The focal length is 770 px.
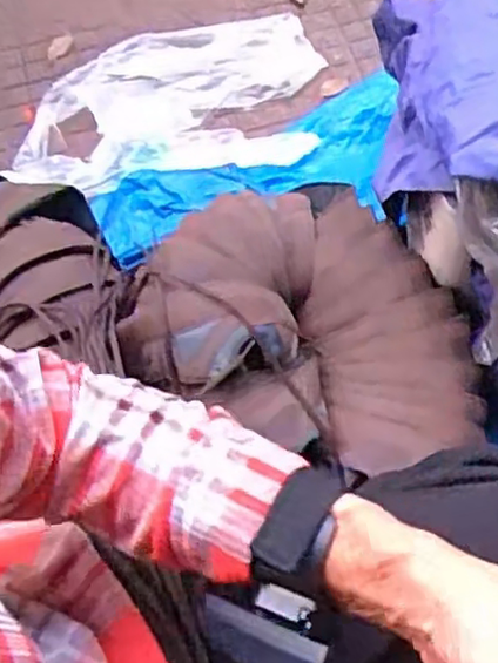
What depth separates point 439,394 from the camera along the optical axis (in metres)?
0.79

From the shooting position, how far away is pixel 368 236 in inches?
32.96

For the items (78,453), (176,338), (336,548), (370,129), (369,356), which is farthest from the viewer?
(370,129)

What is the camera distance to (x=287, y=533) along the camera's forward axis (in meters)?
0.32

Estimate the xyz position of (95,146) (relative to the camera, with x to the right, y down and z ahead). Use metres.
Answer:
(-0.217, -0.265, 1.108)

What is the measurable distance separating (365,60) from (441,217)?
0.45m

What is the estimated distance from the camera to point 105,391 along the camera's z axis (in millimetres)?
371

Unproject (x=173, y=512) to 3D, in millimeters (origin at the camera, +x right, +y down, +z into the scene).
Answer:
(-32, 78, 344)

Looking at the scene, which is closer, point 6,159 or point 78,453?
point 78,453

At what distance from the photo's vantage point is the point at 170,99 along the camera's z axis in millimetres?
1148

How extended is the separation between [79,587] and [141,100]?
842 mm

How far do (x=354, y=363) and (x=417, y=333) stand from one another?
0.246 feet

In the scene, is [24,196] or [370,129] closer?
[24,196]

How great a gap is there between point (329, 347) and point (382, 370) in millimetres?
63

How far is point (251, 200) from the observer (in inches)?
34.01

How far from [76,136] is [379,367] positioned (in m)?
0.59

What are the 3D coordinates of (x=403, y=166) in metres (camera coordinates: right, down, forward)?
(0.163, -0.175, 0.796)

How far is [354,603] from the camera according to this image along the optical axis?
0.32 meters

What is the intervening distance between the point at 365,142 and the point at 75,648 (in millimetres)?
816

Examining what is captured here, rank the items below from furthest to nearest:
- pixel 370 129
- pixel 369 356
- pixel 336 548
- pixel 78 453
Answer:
pixel 370 129
pixel 369 356
pixel 78 453
pixel 336 548

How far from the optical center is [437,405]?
78.5 centimetres

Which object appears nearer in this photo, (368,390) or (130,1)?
(368,390)

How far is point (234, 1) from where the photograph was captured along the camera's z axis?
49.61 inches
